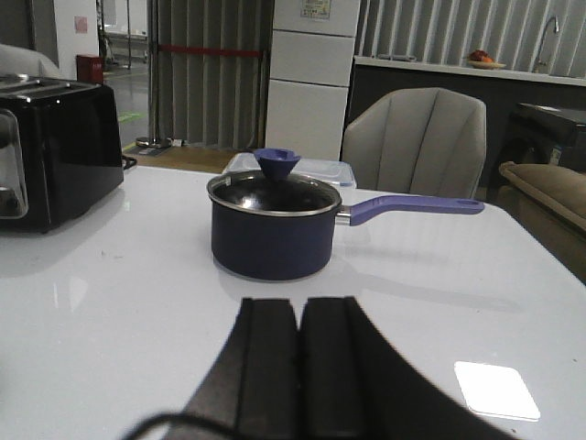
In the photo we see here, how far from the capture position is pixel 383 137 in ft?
5.51

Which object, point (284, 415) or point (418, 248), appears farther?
point (418, 248)

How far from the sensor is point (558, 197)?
4.617 feet

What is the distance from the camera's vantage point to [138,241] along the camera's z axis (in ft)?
2.02

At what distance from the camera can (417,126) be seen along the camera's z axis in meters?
1.65

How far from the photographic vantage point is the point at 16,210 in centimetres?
57.7

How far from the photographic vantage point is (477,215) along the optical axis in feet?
2.74

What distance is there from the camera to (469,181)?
4.684 feet

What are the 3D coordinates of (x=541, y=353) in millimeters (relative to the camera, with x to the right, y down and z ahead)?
(253, 145, 458)

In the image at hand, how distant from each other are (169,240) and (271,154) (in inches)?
7.49

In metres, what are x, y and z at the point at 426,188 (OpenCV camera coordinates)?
(0.489, -0.076, 1.621)

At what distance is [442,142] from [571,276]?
3.271ft

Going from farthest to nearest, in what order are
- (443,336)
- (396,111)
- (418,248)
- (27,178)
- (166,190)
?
(396,111) > (166,190) > (418,248) > (27,178) > (443,336)

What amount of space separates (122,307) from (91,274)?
0.278 ft

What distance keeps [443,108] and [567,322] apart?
3.881ft

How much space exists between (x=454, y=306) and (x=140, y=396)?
355 millimetres

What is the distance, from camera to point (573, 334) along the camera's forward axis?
0.49 meters

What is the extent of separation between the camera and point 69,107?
2.034ft

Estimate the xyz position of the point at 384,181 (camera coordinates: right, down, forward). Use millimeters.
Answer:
(358, -104, 1714)

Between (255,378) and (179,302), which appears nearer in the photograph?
(255,378)

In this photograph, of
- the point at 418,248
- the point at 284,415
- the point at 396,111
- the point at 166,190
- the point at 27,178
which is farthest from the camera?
the point at 396,111

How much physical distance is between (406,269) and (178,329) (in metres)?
0.32
